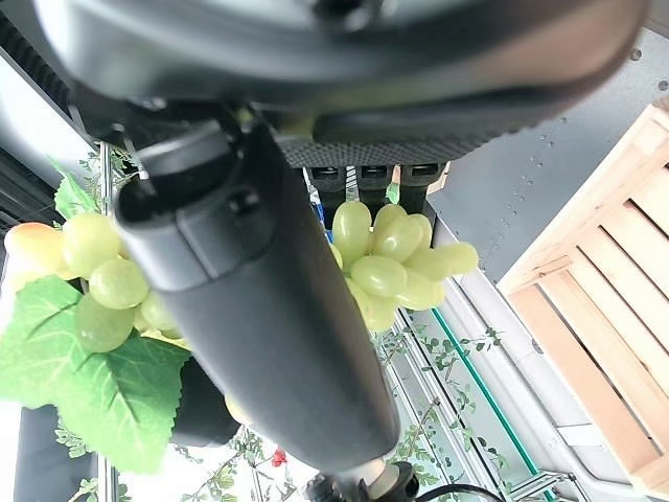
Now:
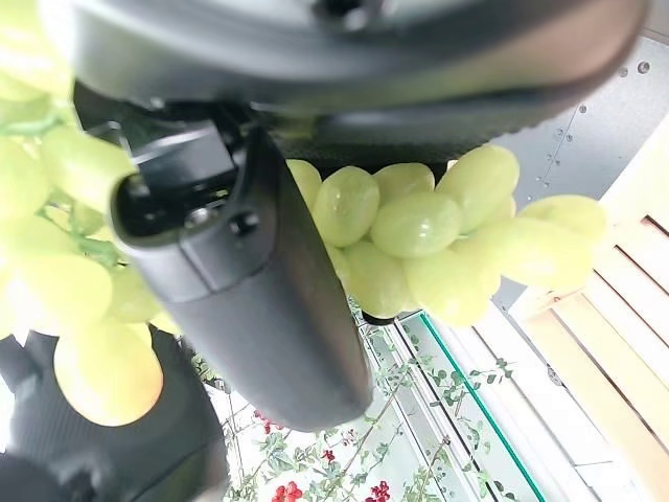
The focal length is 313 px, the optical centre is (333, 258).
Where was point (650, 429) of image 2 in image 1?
[620, 396]
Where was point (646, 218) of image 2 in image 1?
[629, 200]
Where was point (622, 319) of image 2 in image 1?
[602, 294]
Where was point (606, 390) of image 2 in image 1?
[582, 359]
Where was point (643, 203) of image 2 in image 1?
[626, 186]
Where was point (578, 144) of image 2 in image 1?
[571, 127]
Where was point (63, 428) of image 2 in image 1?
hidden
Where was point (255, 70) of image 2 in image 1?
on the gripper
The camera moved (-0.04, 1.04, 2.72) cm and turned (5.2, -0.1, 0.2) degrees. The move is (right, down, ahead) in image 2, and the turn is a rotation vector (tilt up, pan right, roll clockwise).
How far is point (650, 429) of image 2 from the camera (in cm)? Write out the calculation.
Same point in image 1: (620, 396)
Lens distortion: too large to triangulate
Depth ≈ 41.4 cm
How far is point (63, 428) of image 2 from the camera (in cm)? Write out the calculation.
Same point in image 1: hidden, so can't triangulate
Depth ≈ 14.1 cm
